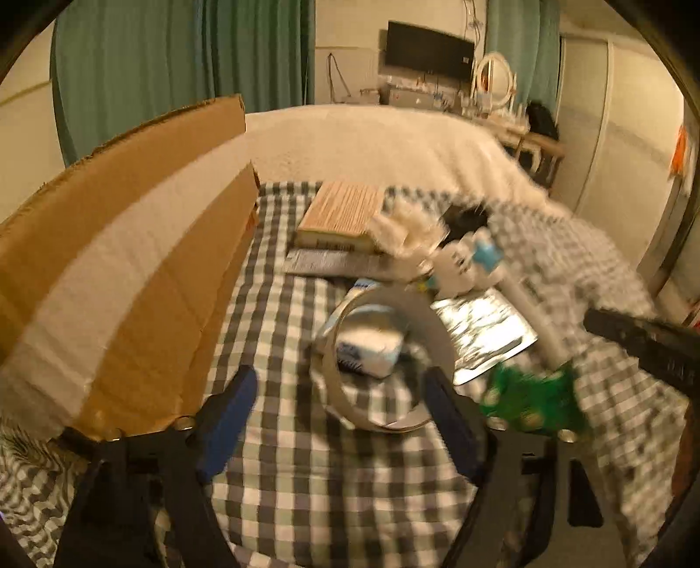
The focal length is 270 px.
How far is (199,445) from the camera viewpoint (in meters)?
0.060

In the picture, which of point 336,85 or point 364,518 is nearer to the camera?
point 364,518

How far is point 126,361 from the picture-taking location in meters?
0.070

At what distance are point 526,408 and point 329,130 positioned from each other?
46.4cm

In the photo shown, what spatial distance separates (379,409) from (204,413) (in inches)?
4.34

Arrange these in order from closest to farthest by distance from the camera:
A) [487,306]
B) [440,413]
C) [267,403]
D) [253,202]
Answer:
[440,413]
[267,403]
[487,306]
[253,202]

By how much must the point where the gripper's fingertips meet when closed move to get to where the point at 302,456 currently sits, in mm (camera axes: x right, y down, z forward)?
(-20, 52, -1)

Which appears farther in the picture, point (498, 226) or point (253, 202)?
point (498, 226)

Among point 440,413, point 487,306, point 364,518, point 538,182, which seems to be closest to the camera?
point 440,413

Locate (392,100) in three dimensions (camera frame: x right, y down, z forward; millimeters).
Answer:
(354, -1341, 1430)

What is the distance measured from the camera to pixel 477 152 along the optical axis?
1.363 feet

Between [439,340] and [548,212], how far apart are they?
14.08 inches

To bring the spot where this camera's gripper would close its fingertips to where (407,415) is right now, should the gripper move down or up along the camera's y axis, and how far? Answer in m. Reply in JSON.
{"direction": "down", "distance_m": 0.036}

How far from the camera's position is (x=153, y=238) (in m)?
0.090

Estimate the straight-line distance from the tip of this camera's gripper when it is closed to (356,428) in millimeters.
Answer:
44

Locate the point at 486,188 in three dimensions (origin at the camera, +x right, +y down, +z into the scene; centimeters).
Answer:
(23.3, -17.7, 35.8)

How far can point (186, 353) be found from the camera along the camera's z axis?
0.114m

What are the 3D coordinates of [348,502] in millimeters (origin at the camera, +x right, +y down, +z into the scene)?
(5, 109, 115)

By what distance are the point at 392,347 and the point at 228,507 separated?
137 mm

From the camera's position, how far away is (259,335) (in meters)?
0.180

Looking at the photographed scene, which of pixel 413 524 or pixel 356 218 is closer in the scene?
pixel 413 524

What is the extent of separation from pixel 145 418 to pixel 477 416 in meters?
0.118

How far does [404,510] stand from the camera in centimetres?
11.1

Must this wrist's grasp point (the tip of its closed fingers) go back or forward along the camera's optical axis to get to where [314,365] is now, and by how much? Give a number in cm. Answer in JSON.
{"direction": "forward", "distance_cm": 4.1}

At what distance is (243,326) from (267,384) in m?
0.052

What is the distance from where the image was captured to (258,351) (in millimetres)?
171

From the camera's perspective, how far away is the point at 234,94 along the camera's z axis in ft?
5.306
